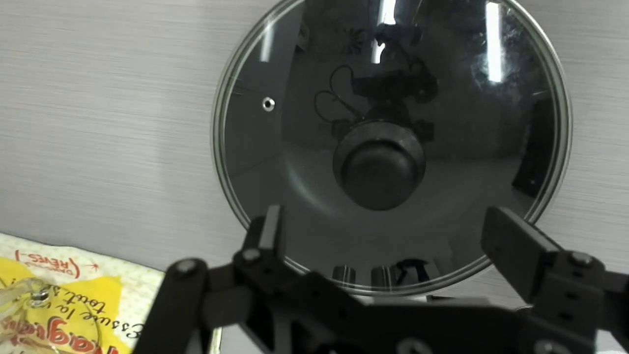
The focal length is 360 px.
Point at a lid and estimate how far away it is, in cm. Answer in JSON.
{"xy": [304, 196], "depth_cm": 35.9}
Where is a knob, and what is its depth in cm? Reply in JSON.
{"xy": [379, 172], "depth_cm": 21.4}
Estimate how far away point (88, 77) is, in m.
0.409
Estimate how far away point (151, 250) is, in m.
0.473
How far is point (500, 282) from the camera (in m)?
0.395
